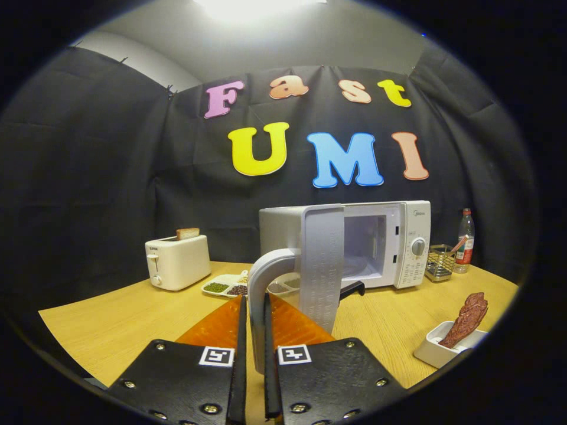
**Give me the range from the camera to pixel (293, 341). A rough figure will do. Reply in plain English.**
77 mm from the camera.

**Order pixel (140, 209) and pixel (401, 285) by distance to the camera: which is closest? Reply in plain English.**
Pretty sure it's pixel (401, 285).

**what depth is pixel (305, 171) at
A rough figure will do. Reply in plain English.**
I'd estimate 846 mm.

